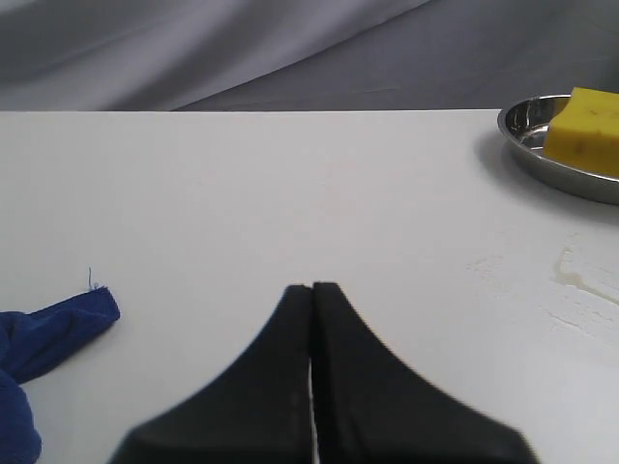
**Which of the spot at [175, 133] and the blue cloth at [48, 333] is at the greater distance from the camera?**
The spot at [175, 133].

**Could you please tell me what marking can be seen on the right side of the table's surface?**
There are some faint smudges or streaks on the white surface.

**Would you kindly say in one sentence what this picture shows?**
It shows a white tabletop with a dark blue cloth on the left and a shiny metal dish holding a yellow block on the right.

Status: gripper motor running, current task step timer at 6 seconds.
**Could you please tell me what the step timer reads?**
6 seconds

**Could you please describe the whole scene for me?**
A mostly bare white table stands in front of a grey backdrop, with a crumpled dark blue cloth at the left edge. At the right is a round metal dish holding a yellow block that looks like a sponge. The dark, blurry tip of what seems to be the gripper pokes up from the bottom of the view.

